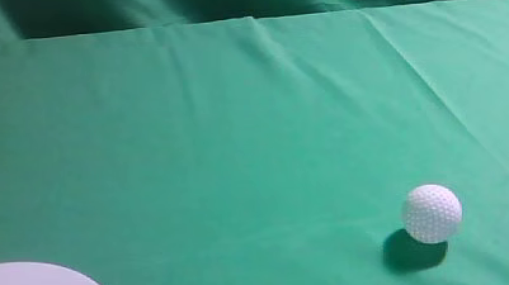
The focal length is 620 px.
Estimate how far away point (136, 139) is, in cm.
50.4
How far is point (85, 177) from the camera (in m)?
0.462
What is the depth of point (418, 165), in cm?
49.3
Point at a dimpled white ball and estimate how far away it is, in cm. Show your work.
Position in the image: (433, 212)
Endpoints: (403, 214), (461, 214)
Size in the image = 461 − 403 = 58 px
Real size ≈ 3.7 cm
Depth = focal length × real size ÷ size in the image = 620 × 3.7 ÷ 58 = 39.6 cm
